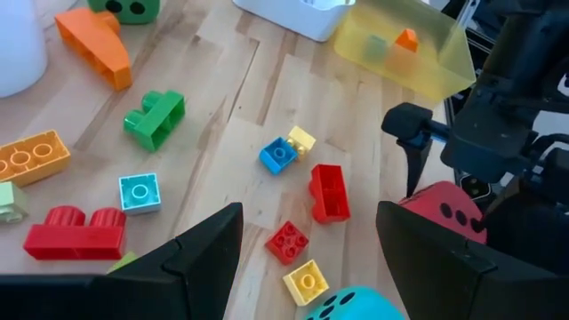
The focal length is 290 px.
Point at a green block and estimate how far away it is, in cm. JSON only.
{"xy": [151, 124], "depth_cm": 29.0}
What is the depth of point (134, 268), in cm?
6.0
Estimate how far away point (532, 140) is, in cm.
26.1
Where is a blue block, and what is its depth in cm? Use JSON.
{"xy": [279, 155], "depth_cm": 34.9}
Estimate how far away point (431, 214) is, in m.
0.299
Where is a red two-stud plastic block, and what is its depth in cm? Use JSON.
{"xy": [60, 240], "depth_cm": 21.9}
